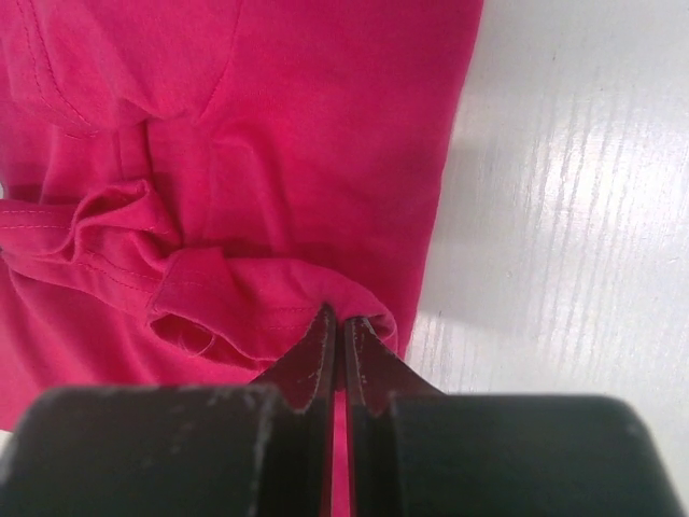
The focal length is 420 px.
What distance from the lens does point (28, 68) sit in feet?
0.538

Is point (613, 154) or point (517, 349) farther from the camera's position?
point (517, 349)

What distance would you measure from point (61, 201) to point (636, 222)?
24.1 centimetres

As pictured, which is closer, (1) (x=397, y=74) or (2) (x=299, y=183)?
(1) (x=397, y=74)

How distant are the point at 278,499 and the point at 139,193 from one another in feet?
0.550

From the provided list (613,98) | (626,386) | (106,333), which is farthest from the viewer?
(106,333)

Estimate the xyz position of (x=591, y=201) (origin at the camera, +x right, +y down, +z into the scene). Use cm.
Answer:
(8.8, -2.1, 14.7)

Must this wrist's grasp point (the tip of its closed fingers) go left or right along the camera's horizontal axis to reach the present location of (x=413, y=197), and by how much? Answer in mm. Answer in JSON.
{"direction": "right", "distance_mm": 27}

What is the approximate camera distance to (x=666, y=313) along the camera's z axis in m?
0.150

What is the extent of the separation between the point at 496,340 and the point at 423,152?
83mm

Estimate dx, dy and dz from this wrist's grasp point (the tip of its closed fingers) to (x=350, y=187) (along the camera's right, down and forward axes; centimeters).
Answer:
(0.4, -4.4, 0.4)

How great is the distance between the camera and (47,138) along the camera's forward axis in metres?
0.195

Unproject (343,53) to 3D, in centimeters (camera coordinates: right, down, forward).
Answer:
(0.1, -6.9, 14.0)

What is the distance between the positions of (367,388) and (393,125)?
0.096 m

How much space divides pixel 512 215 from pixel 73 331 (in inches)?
8.11

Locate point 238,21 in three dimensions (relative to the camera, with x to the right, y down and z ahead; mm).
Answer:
(-35, -80, 140)

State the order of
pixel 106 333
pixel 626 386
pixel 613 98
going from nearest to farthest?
pixel 613 98
pixel 626 386
pixel 106 333

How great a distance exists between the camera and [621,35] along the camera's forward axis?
130 millimetres

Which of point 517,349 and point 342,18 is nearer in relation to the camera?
point 342,18

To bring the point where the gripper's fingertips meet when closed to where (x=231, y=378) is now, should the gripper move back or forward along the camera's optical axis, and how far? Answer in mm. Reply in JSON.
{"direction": "forward", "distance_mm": 42}

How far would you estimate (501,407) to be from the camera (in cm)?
3.3

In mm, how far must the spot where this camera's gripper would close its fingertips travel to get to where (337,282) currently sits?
10

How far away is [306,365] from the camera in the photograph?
0.091 m

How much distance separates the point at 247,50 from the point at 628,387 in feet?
0.618

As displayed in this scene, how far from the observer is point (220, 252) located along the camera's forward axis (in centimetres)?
16.9

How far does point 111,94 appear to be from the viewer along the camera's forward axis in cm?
15.3

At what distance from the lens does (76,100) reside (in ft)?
0.533
